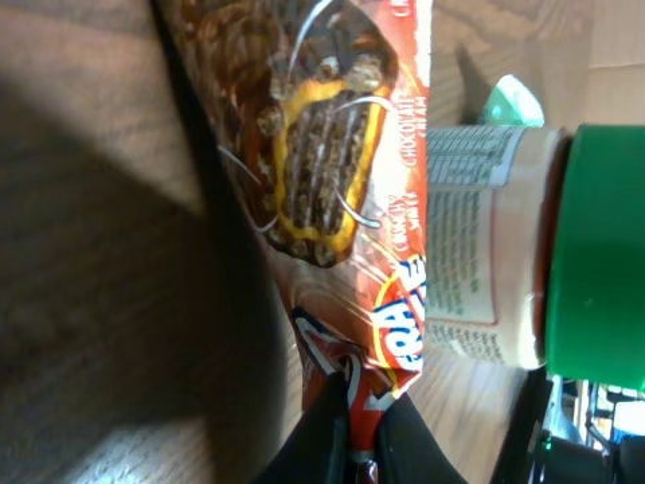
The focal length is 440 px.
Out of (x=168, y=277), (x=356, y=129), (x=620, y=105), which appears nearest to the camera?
(x=356, y=129)

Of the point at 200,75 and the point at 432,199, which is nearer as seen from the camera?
the point at 200,75

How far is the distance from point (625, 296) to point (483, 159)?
0.140ft

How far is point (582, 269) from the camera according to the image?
0.085 metres

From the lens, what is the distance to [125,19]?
0.078 m

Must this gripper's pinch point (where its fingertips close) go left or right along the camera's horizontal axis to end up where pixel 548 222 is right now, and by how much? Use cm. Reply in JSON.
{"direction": "right", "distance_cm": 4.2}

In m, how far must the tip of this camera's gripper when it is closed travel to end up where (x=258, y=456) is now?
0.041

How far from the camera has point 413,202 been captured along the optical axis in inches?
2.86

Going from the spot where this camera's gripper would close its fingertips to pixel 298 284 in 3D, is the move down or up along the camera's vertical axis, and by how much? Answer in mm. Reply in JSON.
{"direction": "up", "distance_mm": 26}

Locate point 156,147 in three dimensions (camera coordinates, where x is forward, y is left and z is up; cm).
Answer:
(8.5, 3.1, 1.8)

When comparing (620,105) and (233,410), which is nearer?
(233,410)

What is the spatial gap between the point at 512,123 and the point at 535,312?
0.140 meters

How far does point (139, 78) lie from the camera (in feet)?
0.265

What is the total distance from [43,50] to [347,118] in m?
0.047

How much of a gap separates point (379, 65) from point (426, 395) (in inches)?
7.46

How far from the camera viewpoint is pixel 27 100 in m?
0.068

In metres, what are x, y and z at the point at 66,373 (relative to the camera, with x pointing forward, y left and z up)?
(0.076, 0.043, -0.022)

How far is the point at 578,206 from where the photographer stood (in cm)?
8.6

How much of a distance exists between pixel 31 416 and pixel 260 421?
5.8 centimetres

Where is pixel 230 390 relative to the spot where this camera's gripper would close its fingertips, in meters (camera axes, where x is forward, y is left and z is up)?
(0.012, 0.028, -0.002)

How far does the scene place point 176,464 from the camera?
0.097 m

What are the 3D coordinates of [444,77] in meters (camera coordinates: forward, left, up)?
(0.195, -0.055, 0.075)

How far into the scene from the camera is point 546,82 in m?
0.405

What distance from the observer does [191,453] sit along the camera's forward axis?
100mm

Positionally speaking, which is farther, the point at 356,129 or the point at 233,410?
the point at 233,410

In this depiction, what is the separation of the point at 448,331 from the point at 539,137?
0.052m

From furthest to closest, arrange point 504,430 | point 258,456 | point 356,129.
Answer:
1. point 504,430
2. point 258,456
3. point 356,129
